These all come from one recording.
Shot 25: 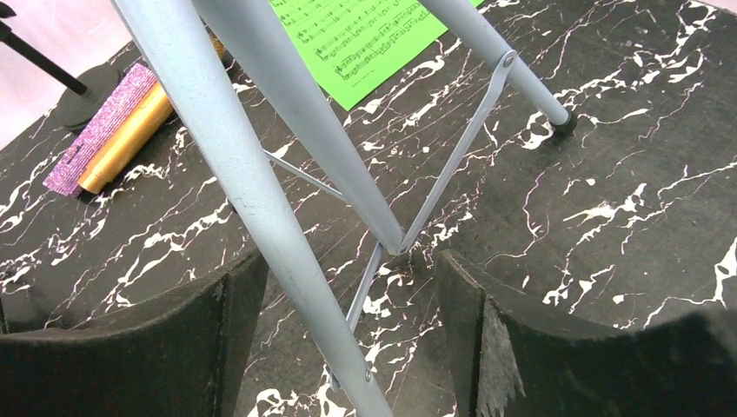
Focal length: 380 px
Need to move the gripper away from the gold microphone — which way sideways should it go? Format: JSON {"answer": "right"}
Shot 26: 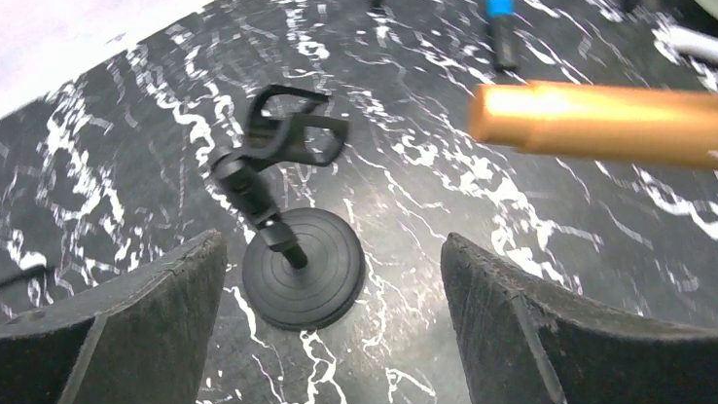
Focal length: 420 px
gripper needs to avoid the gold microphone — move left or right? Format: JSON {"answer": "left"}
